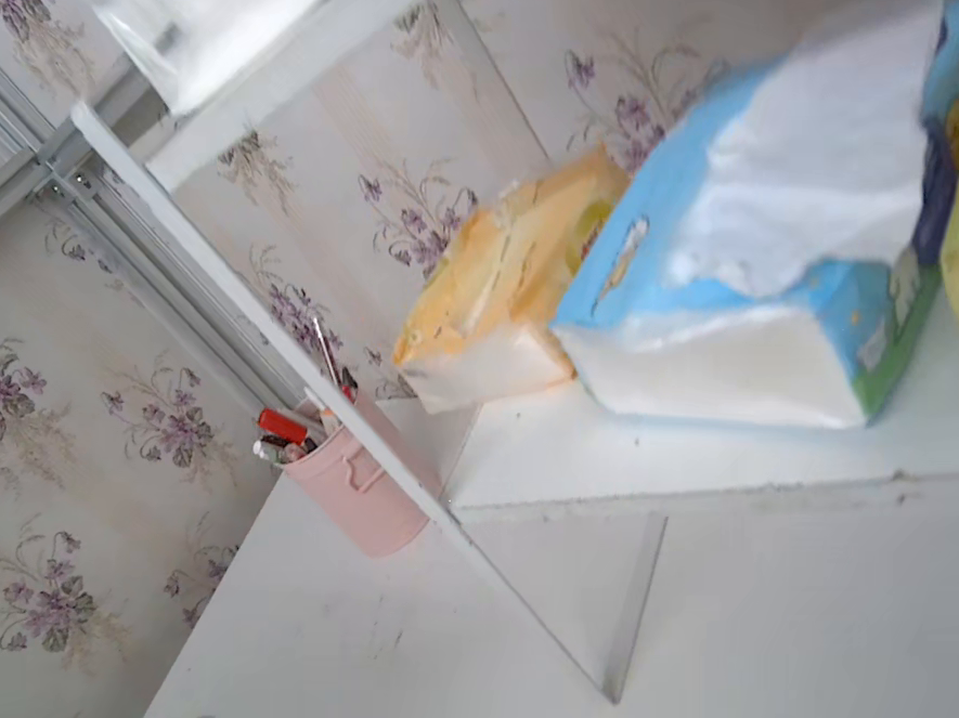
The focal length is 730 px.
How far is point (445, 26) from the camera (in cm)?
52.7
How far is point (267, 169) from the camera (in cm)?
67.7
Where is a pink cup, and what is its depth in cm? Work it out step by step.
Location: (338, 472)
Edges: (315, 450), (401, 546)
Apparent span = √((401 - 315)² + (546 - 450)²) = 129 px
True span ≈ 10.7 cm
Depth = focal length · true span / apparent span = 730 · 10.7 / 129 = 60.6 cm
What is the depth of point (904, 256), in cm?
19.3
